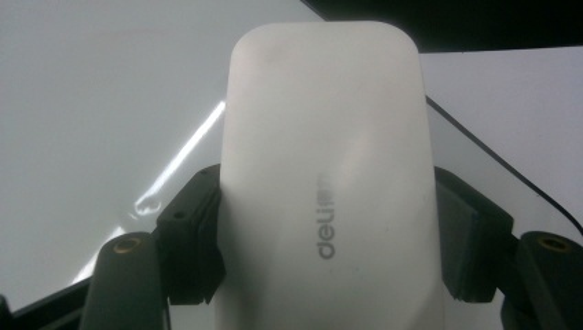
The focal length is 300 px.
From the camera, the spot at (563,162) is more distant than the white eraser seen at (329,186) by 13.6 cm.
From the camera, the spot at (270,129) is more distant than the spot at (513,303) by 2.5 cm.
distance from the white eraser seen at (329,186) to the spot at (363,182) is roughly 1.0 cm
Relative to the camera, the spot at (266,165) sits at a depth of 8.8 cm.
